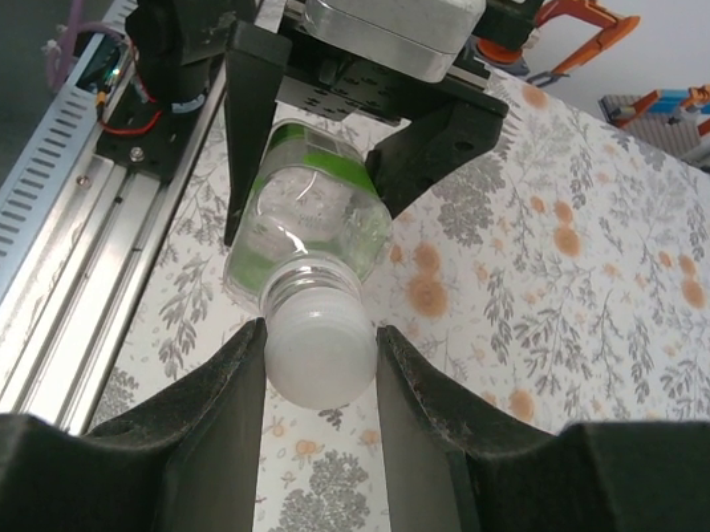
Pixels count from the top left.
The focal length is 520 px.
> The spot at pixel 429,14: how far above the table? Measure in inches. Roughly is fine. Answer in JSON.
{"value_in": 14}
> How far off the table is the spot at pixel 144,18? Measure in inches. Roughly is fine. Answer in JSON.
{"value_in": 4}
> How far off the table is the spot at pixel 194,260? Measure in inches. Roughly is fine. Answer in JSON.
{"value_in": 0}
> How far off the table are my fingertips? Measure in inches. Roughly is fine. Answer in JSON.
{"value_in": 12}
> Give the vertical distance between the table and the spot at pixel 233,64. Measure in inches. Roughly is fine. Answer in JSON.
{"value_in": 11}
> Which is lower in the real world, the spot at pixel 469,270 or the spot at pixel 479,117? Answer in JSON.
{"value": "spot at pixel 469,270"}
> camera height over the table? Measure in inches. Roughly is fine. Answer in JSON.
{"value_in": 17}
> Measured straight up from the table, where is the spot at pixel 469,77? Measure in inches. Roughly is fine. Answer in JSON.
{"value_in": 12}
